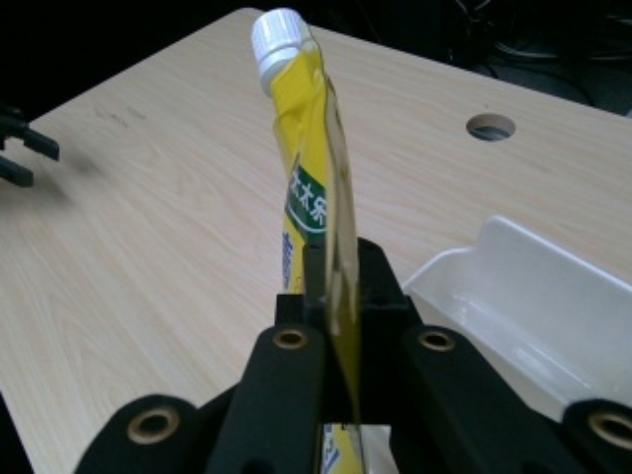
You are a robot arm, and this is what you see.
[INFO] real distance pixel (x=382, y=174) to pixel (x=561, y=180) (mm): 166
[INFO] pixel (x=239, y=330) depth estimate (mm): 352
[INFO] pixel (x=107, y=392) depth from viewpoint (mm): 334
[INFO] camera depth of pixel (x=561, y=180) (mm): 409
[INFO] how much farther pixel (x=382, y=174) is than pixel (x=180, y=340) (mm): 95
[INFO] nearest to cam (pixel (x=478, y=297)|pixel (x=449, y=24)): pixel (x=478, y=297)
